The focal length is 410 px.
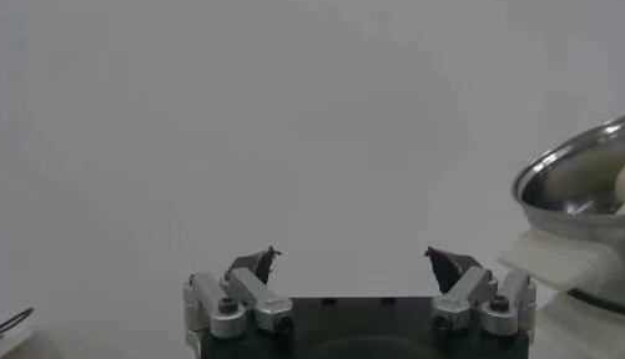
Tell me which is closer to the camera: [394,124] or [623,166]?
[623,166]

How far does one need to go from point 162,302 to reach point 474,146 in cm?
54.2

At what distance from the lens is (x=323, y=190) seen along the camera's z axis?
2.081ft

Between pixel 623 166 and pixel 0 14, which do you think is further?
pixel 0 14

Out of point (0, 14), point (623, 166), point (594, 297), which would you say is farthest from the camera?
point (0, 14)

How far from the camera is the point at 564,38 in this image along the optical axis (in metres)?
0.615

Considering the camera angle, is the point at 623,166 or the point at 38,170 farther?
the point at 38,170

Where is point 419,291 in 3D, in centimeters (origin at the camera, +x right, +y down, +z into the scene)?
(17.6, 18.2, 67.2)

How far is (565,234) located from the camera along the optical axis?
0.278m

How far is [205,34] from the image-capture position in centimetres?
58.9

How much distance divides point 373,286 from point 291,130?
0.925ft

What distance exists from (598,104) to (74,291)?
34.18 inches

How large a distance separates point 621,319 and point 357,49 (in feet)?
1.534

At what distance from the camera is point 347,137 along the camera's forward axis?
0.624 m

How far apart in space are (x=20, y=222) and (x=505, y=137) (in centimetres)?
74.4

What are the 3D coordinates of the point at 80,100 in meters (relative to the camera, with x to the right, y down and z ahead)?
(-0.330, -0.113, 0.591)

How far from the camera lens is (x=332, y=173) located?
63.1 centimetres

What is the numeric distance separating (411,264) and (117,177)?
469 millimetres

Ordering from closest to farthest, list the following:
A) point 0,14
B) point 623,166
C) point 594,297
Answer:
point 594,297
point 623,166
point 0,14

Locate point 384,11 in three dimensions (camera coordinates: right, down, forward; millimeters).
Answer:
(108, -250, 599)

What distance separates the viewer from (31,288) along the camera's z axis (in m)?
0.630

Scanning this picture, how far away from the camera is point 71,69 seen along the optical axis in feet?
1.917

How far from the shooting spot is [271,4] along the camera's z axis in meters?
0.589
